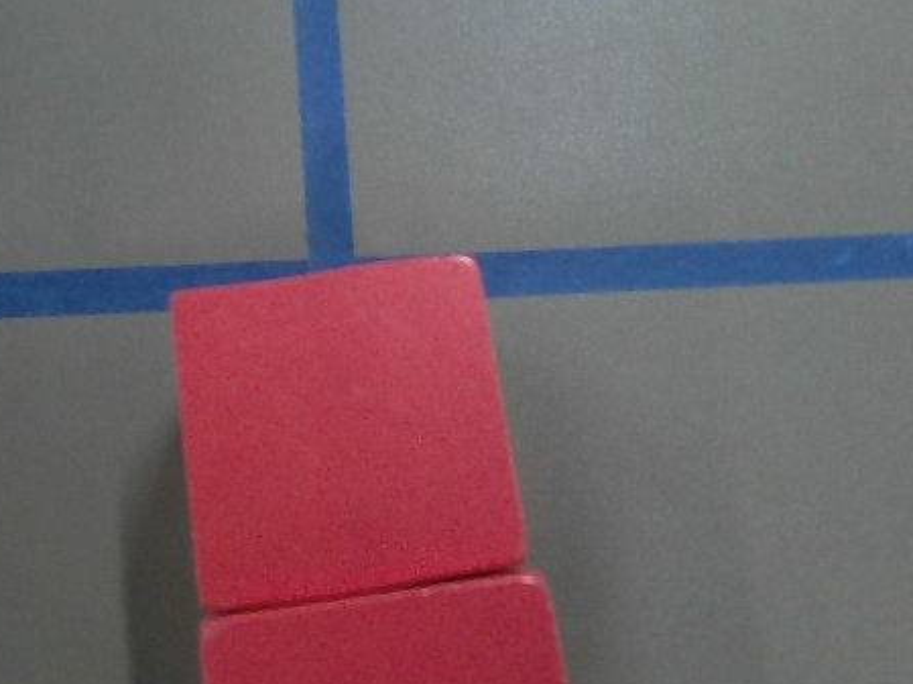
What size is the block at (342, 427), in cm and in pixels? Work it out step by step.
True size ≈ 5.0 cm
Edges: (320, 274), (366, 592)
Size in the image = √((366 - 320)² + (592 - 274)²) = 321 px
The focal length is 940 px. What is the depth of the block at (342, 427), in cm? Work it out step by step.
Depth = focal length × true size / size in the image = 940 × 5.0 / 321 = 14.6 cm
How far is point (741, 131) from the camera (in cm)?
20.7
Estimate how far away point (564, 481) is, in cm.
19.4
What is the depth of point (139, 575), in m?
0.191
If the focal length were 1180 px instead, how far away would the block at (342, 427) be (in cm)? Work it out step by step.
Depth = focal length × true size / size in the image = 1180 × 5.0 / 321 = 18.4 cm
